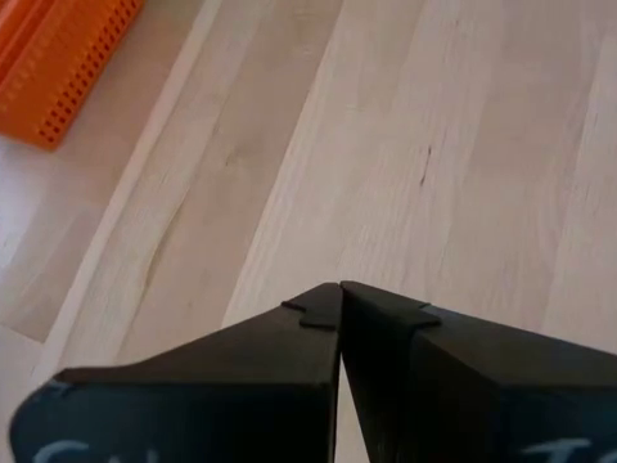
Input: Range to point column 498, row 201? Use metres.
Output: 0.200 metres
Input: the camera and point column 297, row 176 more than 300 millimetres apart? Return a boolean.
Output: false
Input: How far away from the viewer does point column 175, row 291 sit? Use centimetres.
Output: 22.1 centimetres
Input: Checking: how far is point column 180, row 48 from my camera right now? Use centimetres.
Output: 27.4 centimetres
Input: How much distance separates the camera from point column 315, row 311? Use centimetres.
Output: 7.6 centimetres
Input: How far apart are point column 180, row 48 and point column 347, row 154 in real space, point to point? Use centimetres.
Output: 14.1 centimetres
